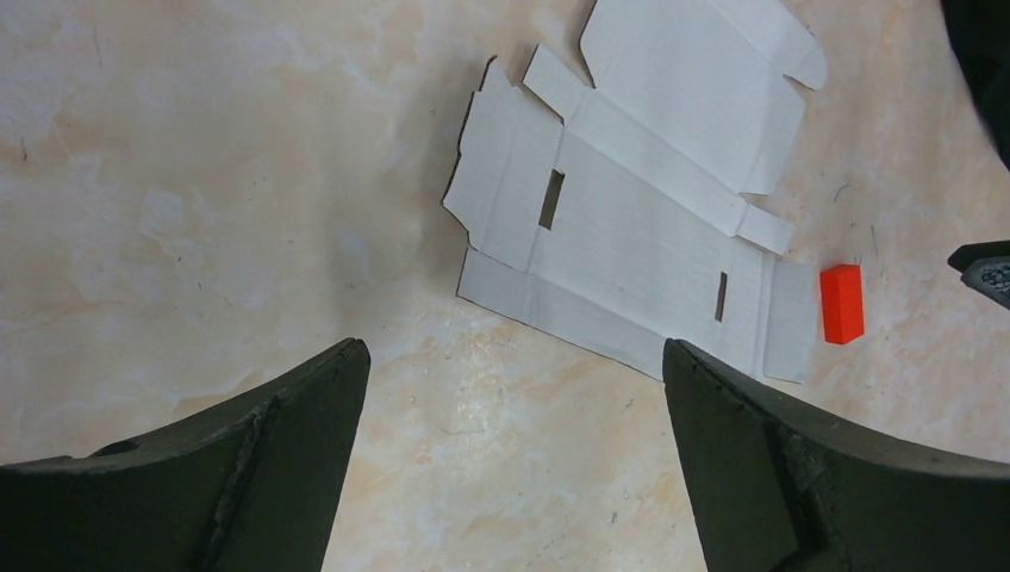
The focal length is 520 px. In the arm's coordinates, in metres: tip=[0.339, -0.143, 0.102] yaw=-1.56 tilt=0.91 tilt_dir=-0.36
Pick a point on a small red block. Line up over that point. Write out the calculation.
Small red block: pixel (843, 277)
Spot straight below the gripper: (431, 321)
Gap right in the image ~ 0.276 m
Gap up in the image ~ 0.018 m
Image right, in the arm's axes = (cos(yaw), sin(yaw)) = (cos(-1.56), sin(-1.56)) = (0.011, -1.000)
Image up, in the arm's axes = (-sin(yaw), cos(yaw)) = (1.000, 0.011)
Move = gap right * image right + gap up * image up = 0.276 * (0.011, -1.000) + 0.018 * (1.000, 0.011) = (0.021, -0.276) m
Target = tip + move = (0.339, -0.143) + (0.021, -0.276) = (0.360, -0.419) m
Length of the move = sqrt(0.021**2 + (-0.276)**2) = 0.277 m
Lined up already (within 0.02 m)? 0.277 >= 0.02, so no
